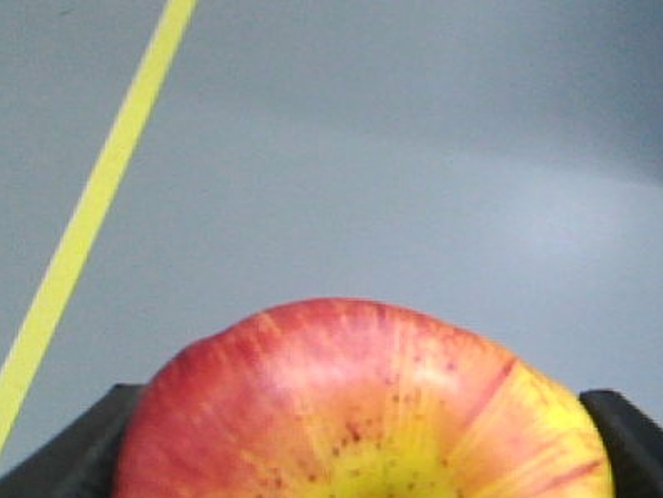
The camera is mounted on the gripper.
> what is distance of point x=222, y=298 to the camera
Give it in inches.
52.1 in
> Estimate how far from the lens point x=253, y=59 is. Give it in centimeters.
159.5 cm
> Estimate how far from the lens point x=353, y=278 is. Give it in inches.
51.3 in
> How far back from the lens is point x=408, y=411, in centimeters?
10.1 cm
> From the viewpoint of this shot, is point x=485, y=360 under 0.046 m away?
No
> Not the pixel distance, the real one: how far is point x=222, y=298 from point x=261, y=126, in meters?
0.353 m
